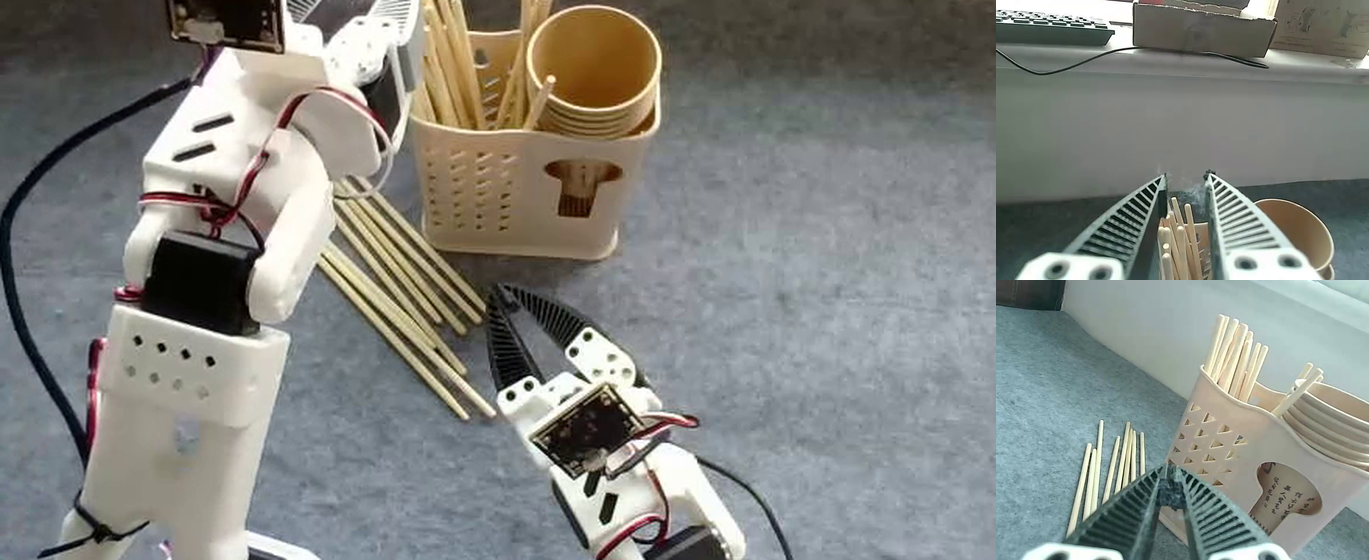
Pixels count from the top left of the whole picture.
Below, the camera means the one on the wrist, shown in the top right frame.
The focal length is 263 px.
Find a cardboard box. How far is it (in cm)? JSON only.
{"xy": [1203, 28], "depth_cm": 33.2}
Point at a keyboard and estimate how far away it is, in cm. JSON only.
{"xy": [1052, 26], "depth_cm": 30.6}
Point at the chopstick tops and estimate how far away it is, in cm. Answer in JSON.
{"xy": [1177, 240], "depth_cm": 21.9}
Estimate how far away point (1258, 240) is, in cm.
7.7
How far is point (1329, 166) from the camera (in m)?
0.575
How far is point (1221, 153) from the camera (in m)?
0.493
